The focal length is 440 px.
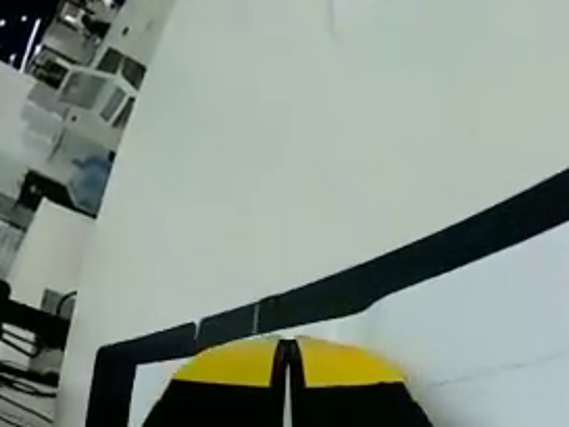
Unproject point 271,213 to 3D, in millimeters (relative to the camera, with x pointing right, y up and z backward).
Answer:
(-5, 0, -195)

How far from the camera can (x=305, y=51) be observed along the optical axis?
227 millimetres

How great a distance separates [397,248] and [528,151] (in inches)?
1.89

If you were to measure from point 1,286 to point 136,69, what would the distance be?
103.26 inches

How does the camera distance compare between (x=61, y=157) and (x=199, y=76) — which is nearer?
(x=199, y=76)

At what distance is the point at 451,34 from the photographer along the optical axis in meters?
0.139

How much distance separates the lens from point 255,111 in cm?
25.1

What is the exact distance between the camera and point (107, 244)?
44.1 cm

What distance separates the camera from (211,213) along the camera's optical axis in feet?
0.812

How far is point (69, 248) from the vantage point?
5.620 feet

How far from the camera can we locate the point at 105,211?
51.4 cm

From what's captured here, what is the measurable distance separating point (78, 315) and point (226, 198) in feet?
1.056

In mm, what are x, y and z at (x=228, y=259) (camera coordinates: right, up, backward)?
(-27, -23, -214)

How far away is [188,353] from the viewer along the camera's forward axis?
211mm

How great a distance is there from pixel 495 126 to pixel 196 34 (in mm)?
433

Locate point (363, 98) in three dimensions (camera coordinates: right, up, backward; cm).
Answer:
(3.2, 4.5, -17.0)

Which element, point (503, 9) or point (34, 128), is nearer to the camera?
point (503, 9)

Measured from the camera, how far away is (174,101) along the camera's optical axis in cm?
43.0

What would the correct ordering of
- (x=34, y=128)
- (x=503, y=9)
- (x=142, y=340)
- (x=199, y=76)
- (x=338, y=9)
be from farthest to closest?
(x=34, y=128), (x=199, y=76), (x=142, y=340), (x=338, y=9), (x=503, y=9)

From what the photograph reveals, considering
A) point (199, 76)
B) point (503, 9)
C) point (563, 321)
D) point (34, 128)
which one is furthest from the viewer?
point (34, 128)

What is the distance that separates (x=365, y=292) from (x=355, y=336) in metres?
0.018

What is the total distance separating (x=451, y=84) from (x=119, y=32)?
278.6 centimetres

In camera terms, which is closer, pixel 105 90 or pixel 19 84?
pixel 105 90
